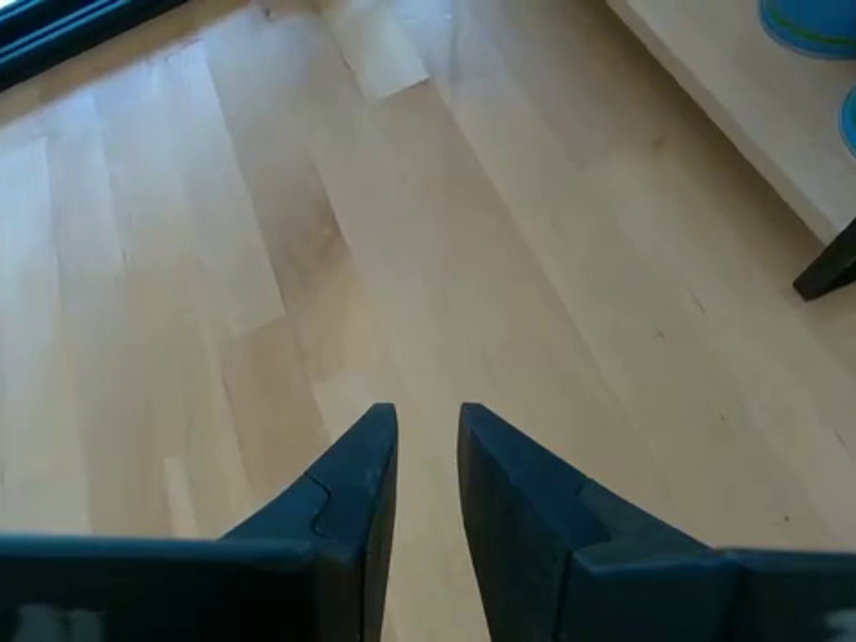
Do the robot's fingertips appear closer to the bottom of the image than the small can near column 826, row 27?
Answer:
yes
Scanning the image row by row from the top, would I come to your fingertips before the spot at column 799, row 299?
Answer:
no
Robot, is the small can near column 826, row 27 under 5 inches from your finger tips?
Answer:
no
